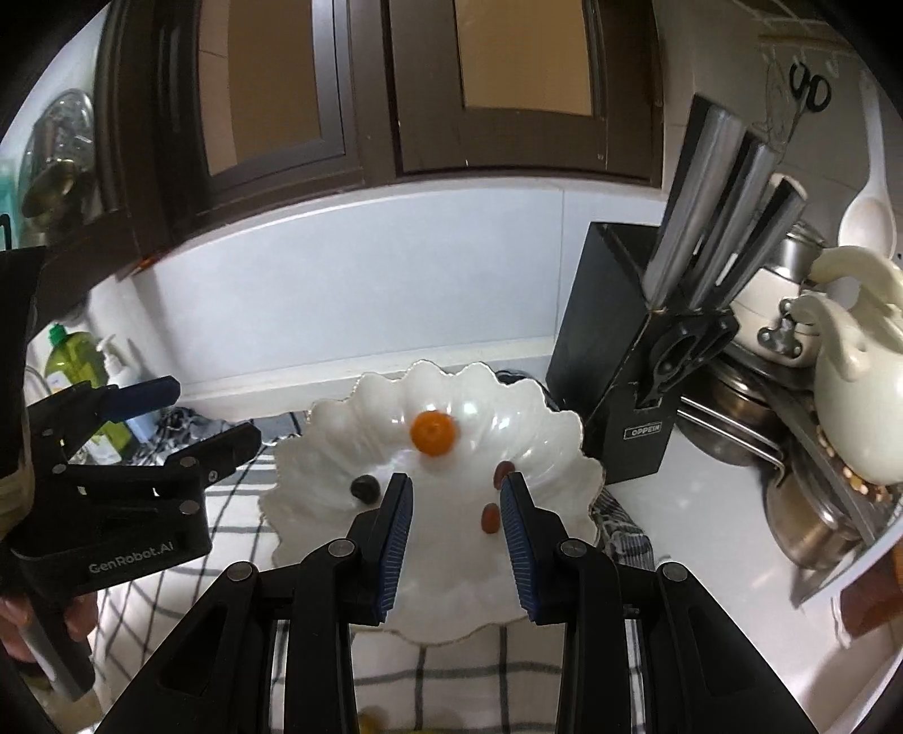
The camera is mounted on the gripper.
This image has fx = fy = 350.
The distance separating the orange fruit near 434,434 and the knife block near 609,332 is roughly 19.0 cm.
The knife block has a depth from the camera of 24.2 cm.
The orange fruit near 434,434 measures 4.6 cm across.
